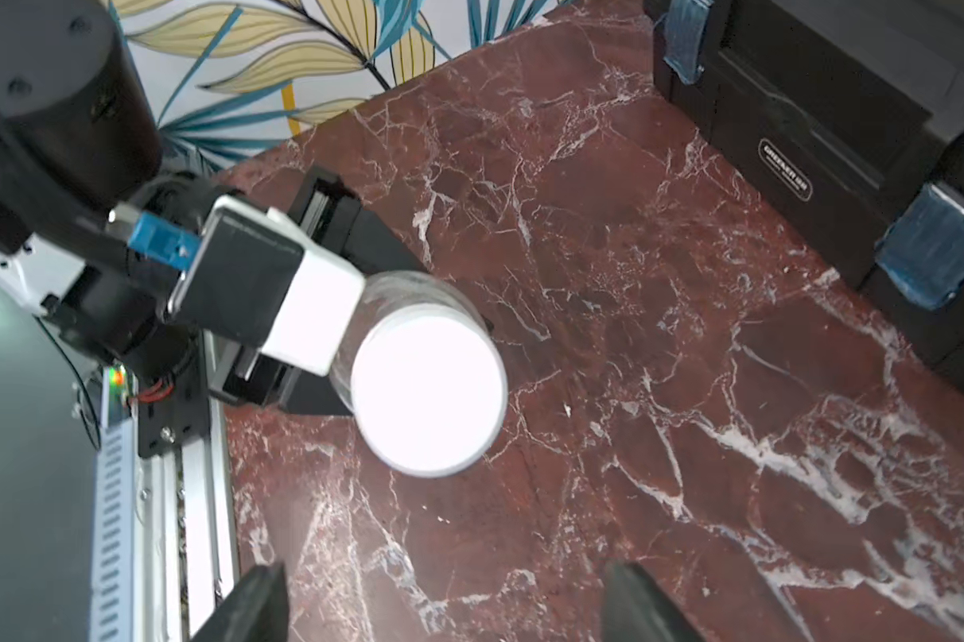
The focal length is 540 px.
How far from the tips of my gripper is the small round white plastic cap at (429, 370)?
A. 4.6 centimetres B. 2.2 centimetres
=> A
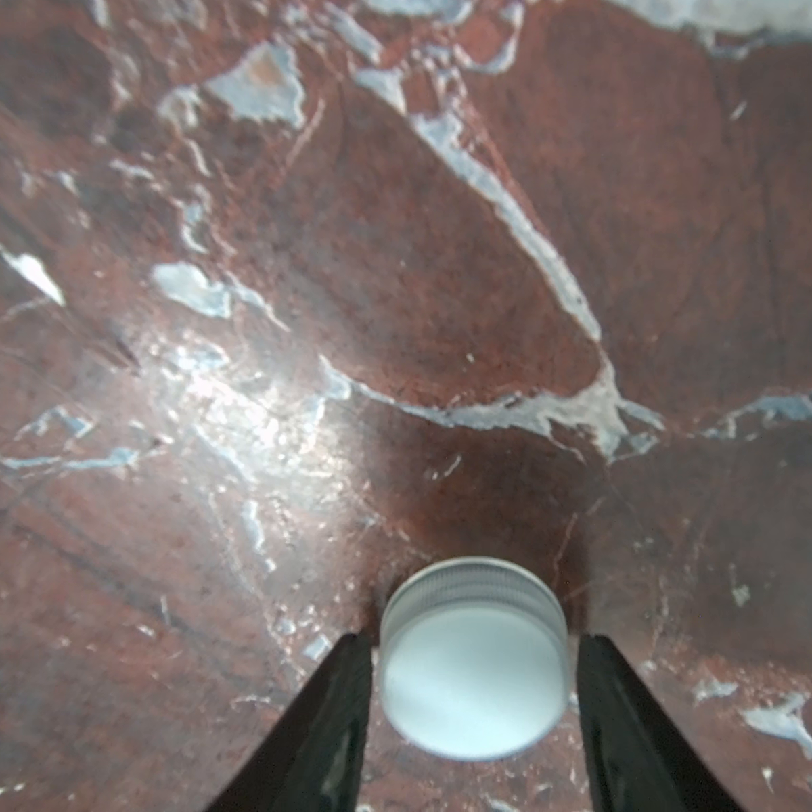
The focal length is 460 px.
How far from the tips of my gripper is the small round white plastic cap at (475, 664)? In centimeters, please.
=> 0.9 centimetres
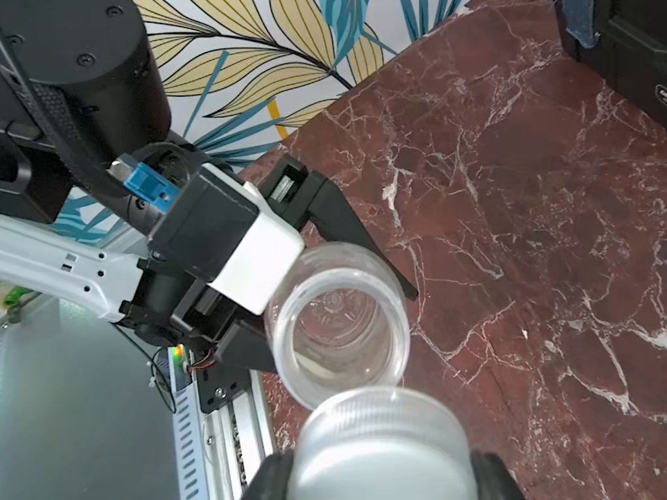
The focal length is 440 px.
How far from the tips of my gripper is the small round white plastic cap at (380, 485)? In centimeters, please.
=> 1.6 centimetres
